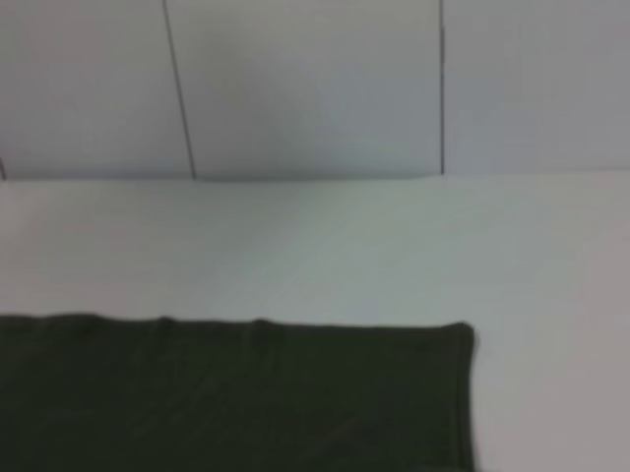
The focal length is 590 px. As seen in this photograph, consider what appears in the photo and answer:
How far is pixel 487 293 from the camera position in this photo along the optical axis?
0.52 meters

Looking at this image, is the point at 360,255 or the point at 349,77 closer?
the point at 360,255

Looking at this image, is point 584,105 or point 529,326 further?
point 584,105

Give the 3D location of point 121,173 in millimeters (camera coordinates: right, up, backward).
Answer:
(-328, 107, -989)

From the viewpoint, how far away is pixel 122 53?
0.91m

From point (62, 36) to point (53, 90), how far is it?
0.295ft

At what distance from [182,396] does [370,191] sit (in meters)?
0.48

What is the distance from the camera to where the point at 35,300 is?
1.893ft

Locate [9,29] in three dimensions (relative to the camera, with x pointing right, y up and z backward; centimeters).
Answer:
(-49.2, 33.0, -95.0)

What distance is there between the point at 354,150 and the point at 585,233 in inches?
13.61

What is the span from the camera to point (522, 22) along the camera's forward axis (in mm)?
748

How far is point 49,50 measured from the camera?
0.94 m

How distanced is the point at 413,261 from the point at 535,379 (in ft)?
0.70

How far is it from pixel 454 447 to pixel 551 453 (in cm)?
5.2

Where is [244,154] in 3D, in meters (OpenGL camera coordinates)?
(-0.116, 0.128, -0.910)

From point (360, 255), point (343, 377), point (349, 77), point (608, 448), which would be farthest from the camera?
point (349, 77)

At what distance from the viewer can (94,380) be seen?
0.44 m

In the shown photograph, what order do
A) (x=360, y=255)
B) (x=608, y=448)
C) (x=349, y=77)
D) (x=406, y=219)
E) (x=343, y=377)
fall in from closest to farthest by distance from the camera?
1. (x=608, y=448)
2. (x=343, y=377)
3. (x=360, y=255)
4. (x=406, y=219)
5. (x=349, y=77)

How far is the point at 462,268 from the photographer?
571mm

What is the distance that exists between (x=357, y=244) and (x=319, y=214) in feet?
0.38

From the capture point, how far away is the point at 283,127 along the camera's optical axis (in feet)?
2.88

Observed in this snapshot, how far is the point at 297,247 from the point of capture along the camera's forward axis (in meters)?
0.66

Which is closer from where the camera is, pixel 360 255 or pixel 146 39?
pixel 360 255
